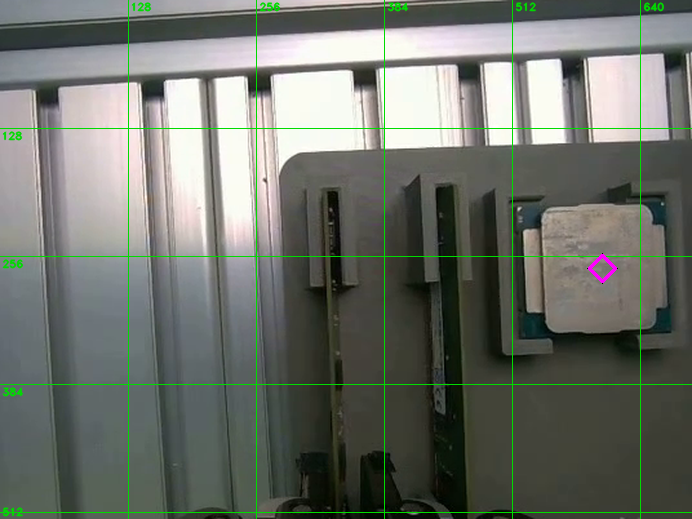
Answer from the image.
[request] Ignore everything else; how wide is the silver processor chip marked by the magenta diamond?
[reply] ~1.6 in
